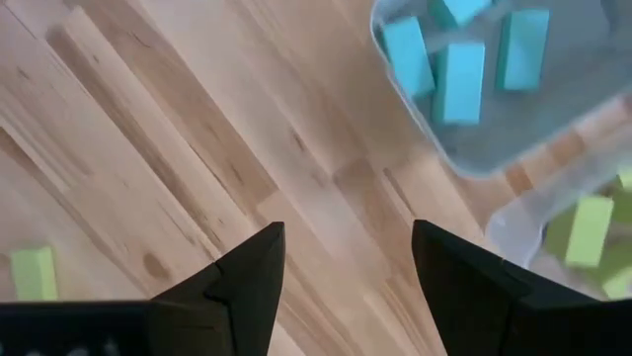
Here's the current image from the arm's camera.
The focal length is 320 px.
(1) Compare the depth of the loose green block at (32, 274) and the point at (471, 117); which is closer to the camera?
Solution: the point at (471, 117)
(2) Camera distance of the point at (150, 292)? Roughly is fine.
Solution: 32 cm
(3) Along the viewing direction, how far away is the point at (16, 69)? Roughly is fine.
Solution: 28 cm
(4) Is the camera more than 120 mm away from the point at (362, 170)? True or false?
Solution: true
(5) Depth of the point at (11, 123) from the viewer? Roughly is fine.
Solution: 29 cm
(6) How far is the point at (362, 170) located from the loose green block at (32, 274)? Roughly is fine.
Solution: 34 cm
